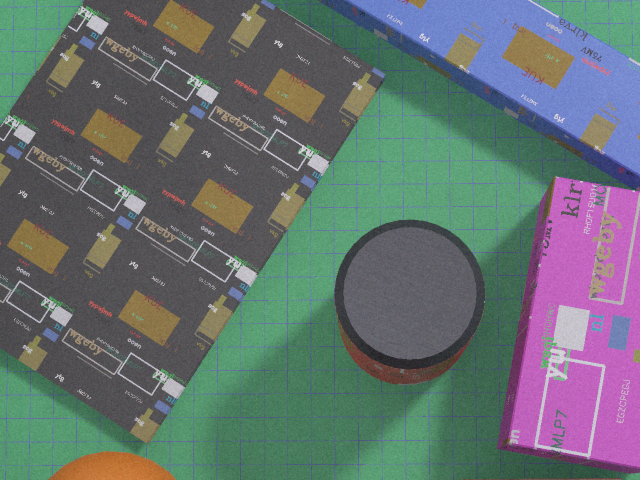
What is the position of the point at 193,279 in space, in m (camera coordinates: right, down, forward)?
(-0.063, 0.020, 0.977)

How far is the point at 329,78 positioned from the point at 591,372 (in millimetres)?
206

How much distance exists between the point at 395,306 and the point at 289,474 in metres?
0.150

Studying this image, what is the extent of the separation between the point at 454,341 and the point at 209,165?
0.189m

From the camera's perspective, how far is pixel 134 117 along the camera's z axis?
98.8 centimetres

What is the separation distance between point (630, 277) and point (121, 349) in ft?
0.829

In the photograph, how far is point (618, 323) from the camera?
0.899m

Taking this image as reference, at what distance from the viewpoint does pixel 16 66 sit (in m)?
1.003

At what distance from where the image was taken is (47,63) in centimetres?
99.3

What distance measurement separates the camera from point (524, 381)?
0.896 meters

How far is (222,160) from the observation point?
38.75 inches

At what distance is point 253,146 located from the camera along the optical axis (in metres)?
0.985

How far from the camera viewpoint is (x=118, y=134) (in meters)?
0.987

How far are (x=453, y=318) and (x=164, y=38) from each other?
0.771 ft

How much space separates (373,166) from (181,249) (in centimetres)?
10.5

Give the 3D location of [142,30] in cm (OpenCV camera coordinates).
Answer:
(-8.9, -10.6, 99.4)

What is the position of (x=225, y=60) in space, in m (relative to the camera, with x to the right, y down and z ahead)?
(-0.047, -0.090, 0.991)

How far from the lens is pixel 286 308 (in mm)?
983
